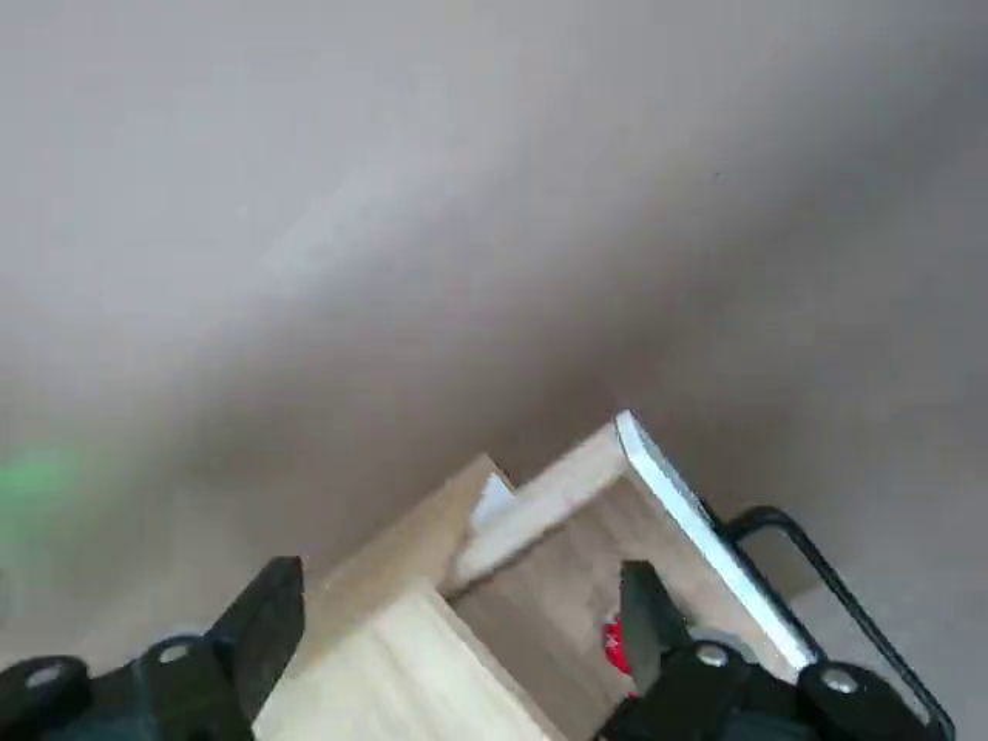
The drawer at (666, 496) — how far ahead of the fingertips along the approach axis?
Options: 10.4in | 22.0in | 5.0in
5.0in
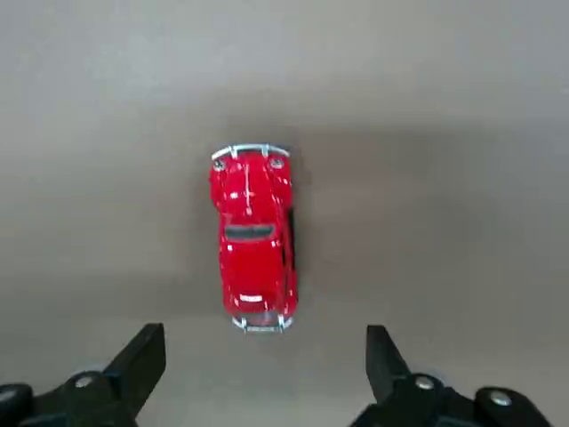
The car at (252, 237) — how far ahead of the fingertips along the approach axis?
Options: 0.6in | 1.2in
1.2in
